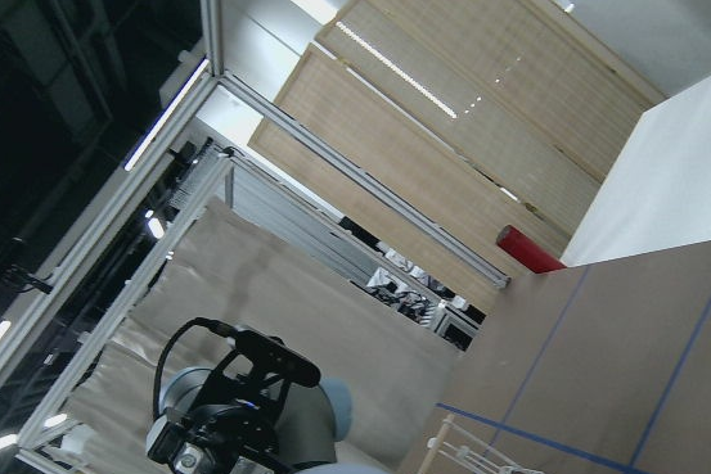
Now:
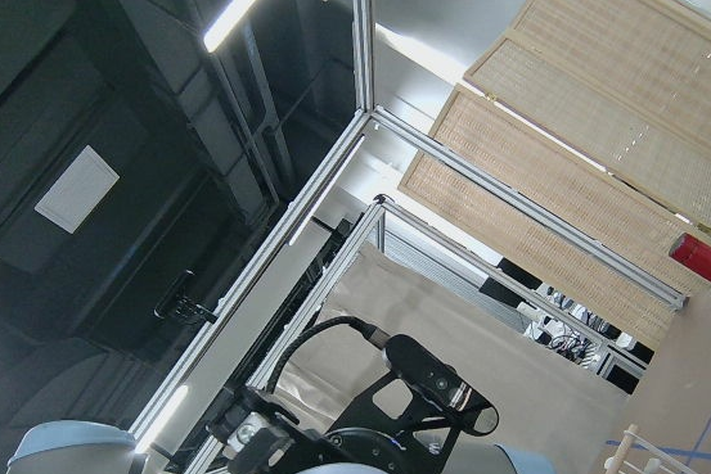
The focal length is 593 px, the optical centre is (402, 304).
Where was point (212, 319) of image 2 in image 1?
[47, 289]
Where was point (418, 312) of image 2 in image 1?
[268, 271]
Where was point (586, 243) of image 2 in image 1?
[426, 225]
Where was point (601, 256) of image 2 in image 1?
[438, 238]
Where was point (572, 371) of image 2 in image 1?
[413, 331]
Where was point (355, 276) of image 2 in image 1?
[202, 233]
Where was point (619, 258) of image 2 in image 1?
[454, 242]
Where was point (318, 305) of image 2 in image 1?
[163, 258]
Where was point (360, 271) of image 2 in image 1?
[208, 228]
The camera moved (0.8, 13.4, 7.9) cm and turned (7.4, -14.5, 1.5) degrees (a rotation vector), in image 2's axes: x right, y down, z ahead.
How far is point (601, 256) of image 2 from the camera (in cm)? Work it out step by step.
Match in image 1: (438, 238)
Lens distortion: small
Without the rotation = (438, 238) rotated by (-7.4, 14.5, -1.5) degrees = (593, 311)
Disparity in y = 311 - 256 = 55 px
Pixels from centre = 311 - 304 = 7 px
Depth = (focal length * move down - pixels from centre * move ahead) / disparity = (593 * 13.4 - 7 * 7.9) / 55 = (7946.2 - 55.3) / 55 = 7890.9 / 55 = 143.5 cm
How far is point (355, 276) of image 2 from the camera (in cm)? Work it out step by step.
Match in image 1: (202, 233)
Lens distortion: small
Without the rotation = (202, 233) rotated by (-7.4, 14.5, -1.5) degrees = (359, 315)
Disparity in y = 315 - 276 = 39 px
Pixels from centre = 315 - 304 = 11 px
Depth = (focal length * move down - pixels from centre * move ahead) / disparity = (593 * 13.4 - 11 * 7.9) / 39 = (7946.2 - 86.9) / 39 = 7859.3 / 39 = 201.5 cm
